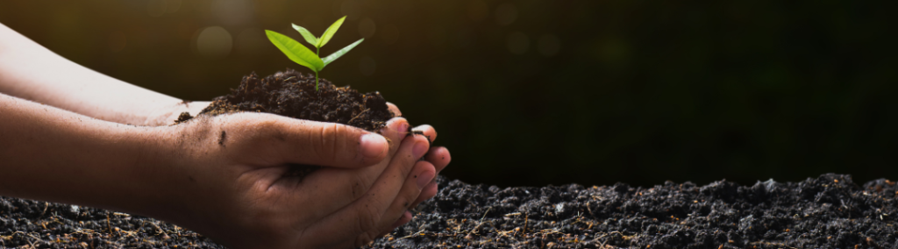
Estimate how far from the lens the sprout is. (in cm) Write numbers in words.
forty-six centimetres
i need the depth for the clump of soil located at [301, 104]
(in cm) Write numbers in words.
forty-six centimetres
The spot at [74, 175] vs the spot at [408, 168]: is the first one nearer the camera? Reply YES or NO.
YES
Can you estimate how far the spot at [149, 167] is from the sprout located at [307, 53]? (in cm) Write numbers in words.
twelve centimetres
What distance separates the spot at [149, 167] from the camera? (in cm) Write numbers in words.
forty-one centimetres
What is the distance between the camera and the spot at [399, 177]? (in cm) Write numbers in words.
forty-six centimetres
